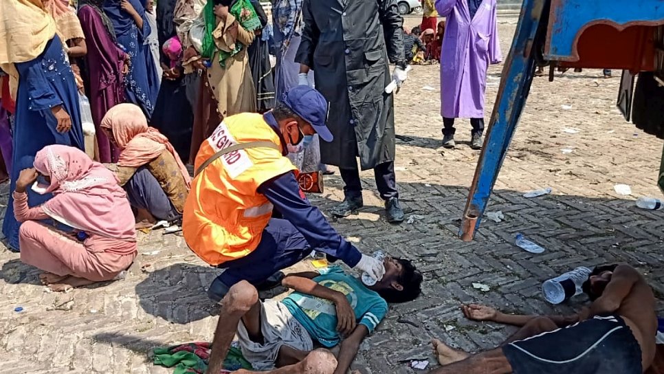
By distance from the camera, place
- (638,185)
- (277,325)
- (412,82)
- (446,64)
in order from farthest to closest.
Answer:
(412,82) > (446,64) > (638,185) > (277,325)

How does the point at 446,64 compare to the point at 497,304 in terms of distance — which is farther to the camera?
the point at 446,64

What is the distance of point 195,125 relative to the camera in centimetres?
575

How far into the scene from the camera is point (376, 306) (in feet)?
10.5

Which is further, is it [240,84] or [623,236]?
[240,84]

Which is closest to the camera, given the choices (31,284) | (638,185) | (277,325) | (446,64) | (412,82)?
(277,325)

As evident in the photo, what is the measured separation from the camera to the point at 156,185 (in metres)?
4.61

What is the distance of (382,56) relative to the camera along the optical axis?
439 centimetres

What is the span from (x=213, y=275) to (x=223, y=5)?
2429 mm

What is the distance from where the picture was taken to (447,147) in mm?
6586

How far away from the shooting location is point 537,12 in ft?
7.80

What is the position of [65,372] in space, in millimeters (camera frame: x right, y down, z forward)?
(-1332, 926, 2904)

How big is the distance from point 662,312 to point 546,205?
168 centimetres

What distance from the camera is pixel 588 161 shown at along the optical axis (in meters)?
5.83

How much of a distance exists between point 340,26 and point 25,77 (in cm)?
224

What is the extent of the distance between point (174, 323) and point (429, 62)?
11194 millimetres

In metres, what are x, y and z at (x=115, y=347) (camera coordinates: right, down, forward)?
(-1.15, 0.85, 3.09)

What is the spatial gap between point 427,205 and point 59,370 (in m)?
3.04

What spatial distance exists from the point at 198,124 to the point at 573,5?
419 centimetres

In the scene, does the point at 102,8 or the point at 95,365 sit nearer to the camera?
the point at 95,365

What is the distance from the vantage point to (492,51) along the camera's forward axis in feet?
21.0

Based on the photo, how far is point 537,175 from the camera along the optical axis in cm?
550

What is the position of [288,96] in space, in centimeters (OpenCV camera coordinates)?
(-23, -47, 304)
